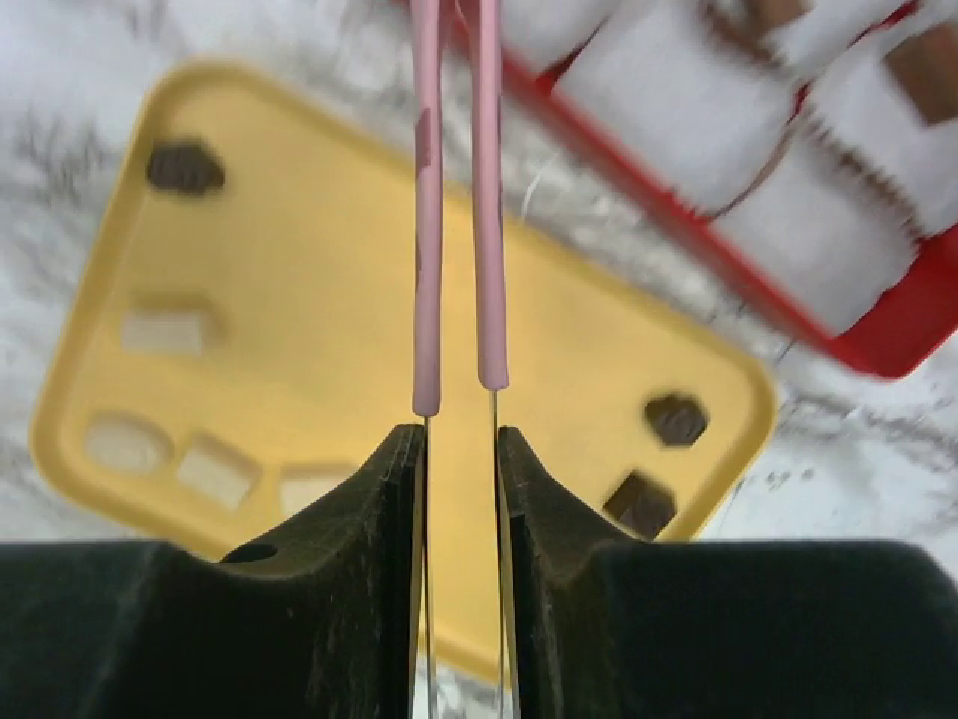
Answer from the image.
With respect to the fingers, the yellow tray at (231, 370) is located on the left.
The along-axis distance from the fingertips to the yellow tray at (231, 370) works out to 94 mm.
